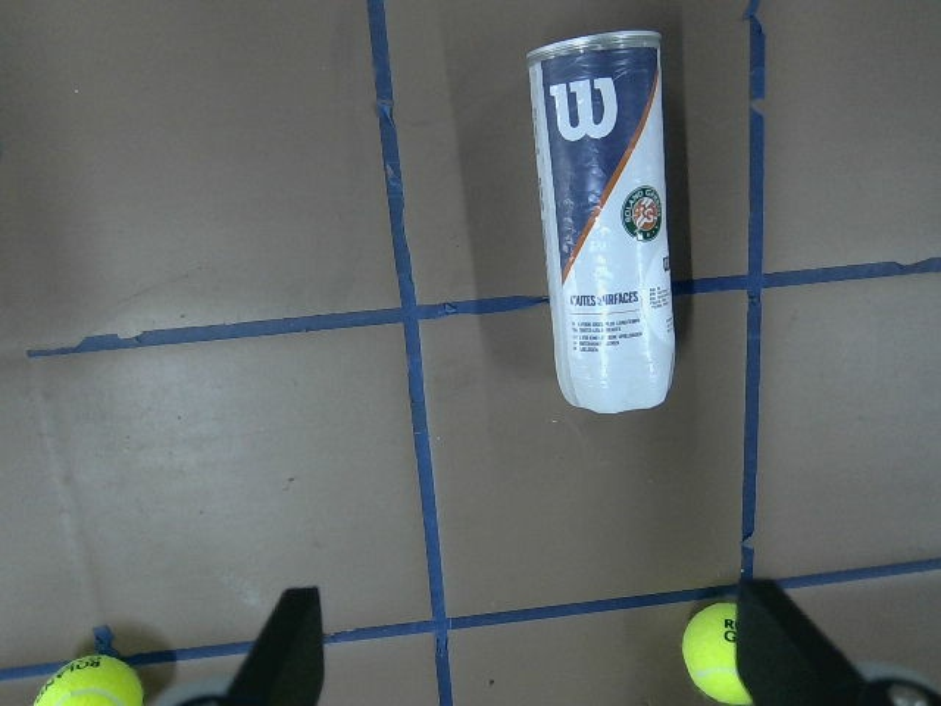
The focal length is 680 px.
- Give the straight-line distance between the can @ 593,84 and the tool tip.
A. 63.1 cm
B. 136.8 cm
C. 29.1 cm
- C.
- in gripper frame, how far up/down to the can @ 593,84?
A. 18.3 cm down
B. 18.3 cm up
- B.
